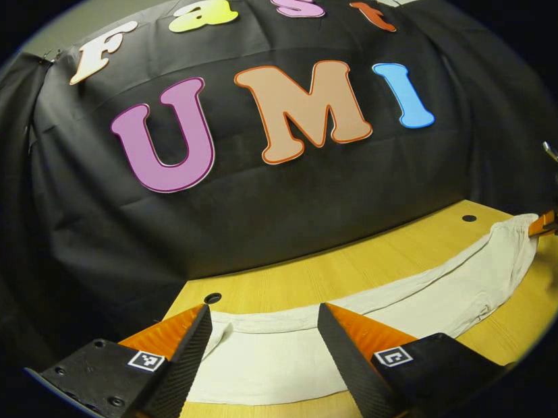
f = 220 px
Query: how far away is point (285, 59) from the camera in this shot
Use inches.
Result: About 17.2 inches
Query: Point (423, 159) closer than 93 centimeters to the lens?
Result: Yes
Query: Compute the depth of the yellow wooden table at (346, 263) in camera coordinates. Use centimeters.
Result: About 54.4 centimeters
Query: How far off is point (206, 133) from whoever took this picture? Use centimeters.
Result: About 47.0 centimeters
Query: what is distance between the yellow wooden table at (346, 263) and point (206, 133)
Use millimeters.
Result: About 520 millimeters
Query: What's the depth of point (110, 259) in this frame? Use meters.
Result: About 0.502 meters
